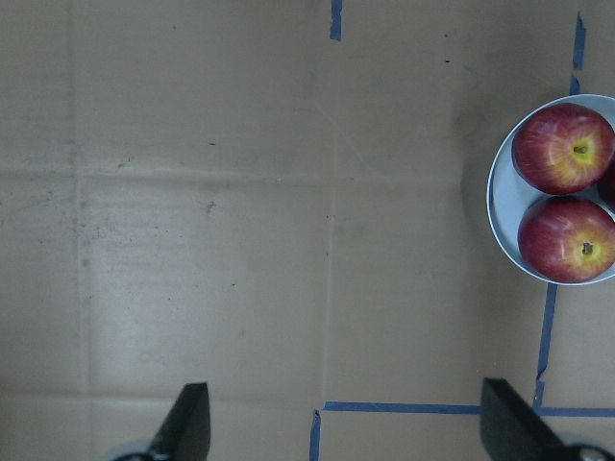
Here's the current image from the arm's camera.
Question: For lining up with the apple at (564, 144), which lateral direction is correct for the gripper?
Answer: right

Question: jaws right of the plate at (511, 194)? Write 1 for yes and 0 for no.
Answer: 0

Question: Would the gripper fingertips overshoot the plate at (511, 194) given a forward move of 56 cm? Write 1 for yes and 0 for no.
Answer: 1

